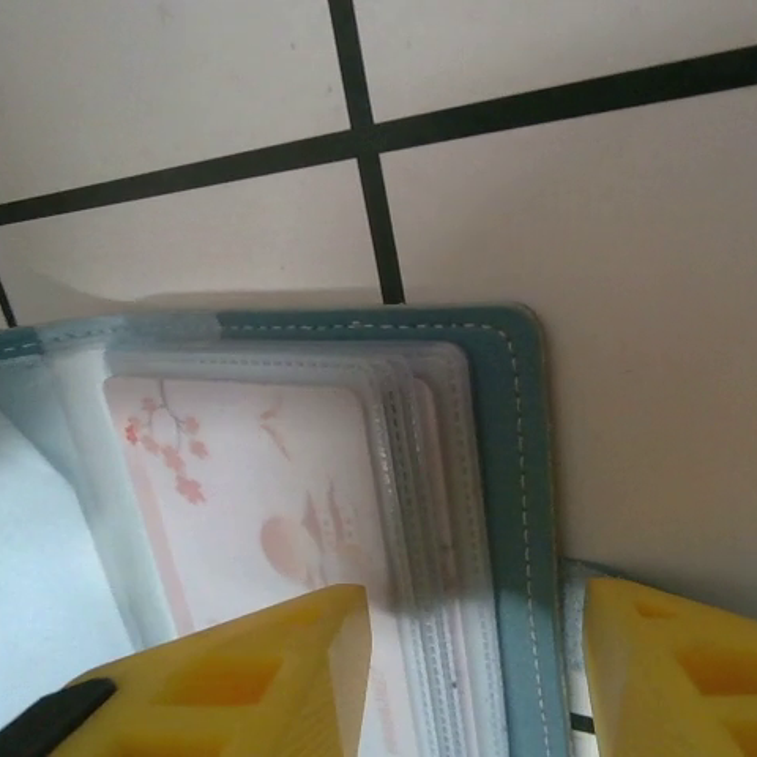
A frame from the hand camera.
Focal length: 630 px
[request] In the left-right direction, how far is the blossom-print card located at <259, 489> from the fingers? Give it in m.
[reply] left by 0.036 m
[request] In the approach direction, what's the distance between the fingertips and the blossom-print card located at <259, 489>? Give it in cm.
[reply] 1.7 cm
